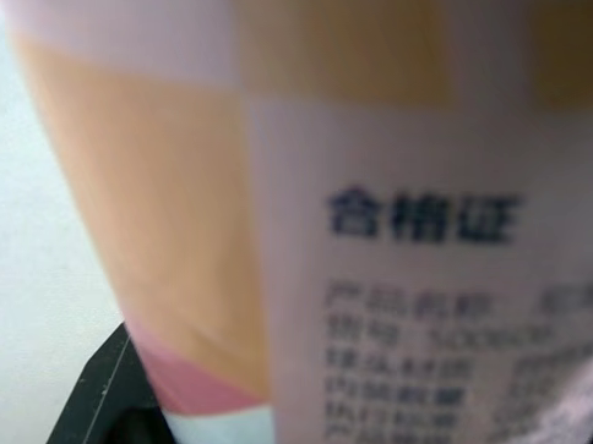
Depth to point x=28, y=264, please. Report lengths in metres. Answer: The depth is 0.120 m.
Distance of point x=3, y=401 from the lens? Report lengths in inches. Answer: It's 4.2 in away.
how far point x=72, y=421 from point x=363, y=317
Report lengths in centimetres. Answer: 4.1 cm
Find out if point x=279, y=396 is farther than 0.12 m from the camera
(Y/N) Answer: N
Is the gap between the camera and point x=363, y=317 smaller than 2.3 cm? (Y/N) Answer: N
